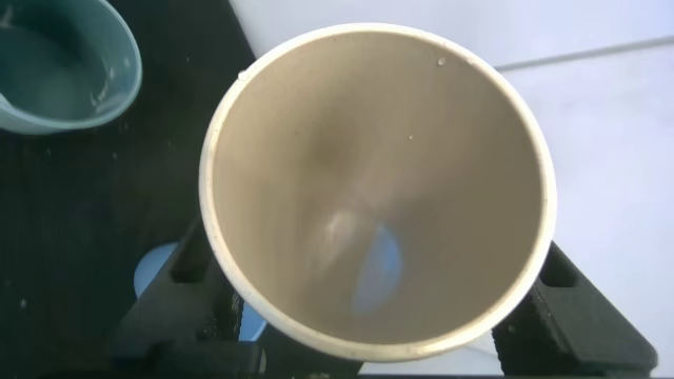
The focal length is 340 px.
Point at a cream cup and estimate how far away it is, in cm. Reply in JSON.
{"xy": [380, 180], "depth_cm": 13.1}
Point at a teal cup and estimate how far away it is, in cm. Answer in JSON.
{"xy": [63, 63], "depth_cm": 22.1}
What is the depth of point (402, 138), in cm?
11.5
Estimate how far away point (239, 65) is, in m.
0.341
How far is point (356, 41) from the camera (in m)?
0.088
